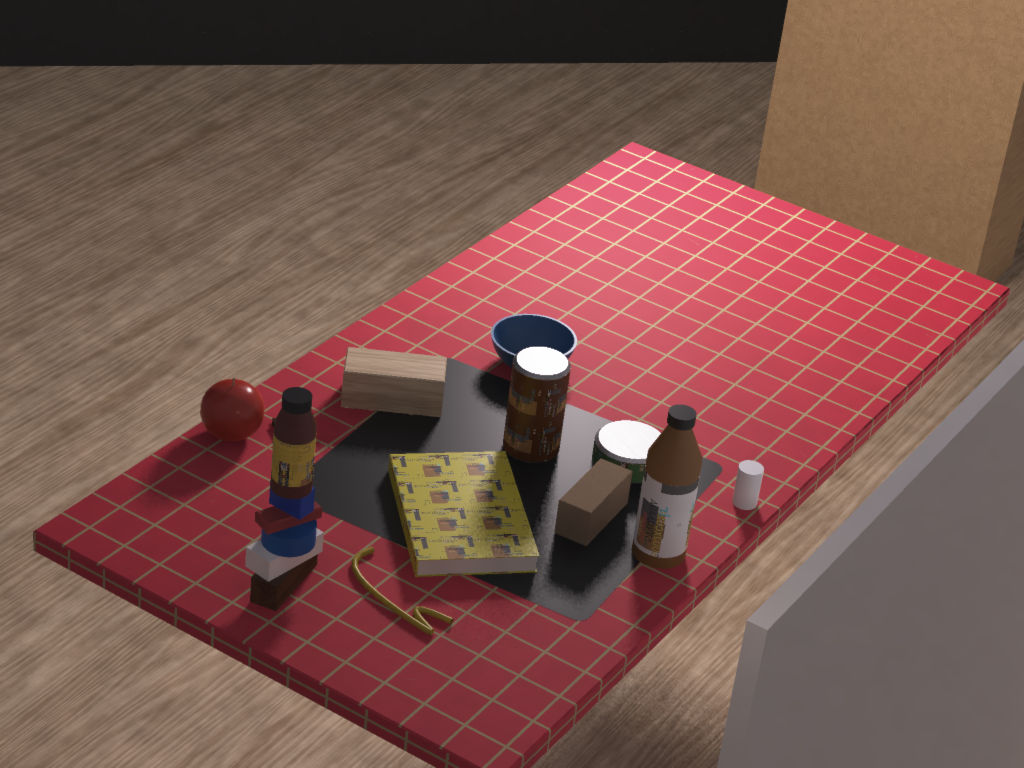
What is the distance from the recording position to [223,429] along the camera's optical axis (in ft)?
8.607

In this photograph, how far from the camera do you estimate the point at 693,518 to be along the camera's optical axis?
2626 mm

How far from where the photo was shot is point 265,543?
2.402 meters

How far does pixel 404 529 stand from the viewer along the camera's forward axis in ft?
8.344

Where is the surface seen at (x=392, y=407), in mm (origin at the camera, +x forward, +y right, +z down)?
(2736, -140, 27)

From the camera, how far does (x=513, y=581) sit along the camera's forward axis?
2495mm

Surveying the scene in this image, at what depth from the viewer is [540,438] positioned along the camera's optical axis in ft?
8.727

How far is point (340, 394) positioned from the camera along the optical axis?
9.063 ft

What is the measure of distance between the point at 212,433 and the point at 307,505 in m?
0.287

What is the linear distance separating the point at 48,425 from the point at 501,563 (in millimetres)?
1802

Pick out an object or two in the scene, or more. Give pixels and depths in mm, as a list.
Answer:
- can (625, 446): 2670 mm

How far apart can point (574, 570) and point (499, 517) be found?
102 mm

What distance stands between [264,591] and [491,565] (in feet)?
0.824

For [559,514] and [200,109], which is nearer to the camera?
[559,514]

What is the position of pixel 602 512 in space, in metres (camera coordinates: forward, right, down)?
(2.569, 0.099, 0.141)

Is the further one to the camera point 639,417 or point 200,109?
point 200,109

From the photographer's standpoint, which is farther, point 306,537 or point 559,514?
point 559,514

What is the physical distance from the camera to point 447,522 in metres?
2.534
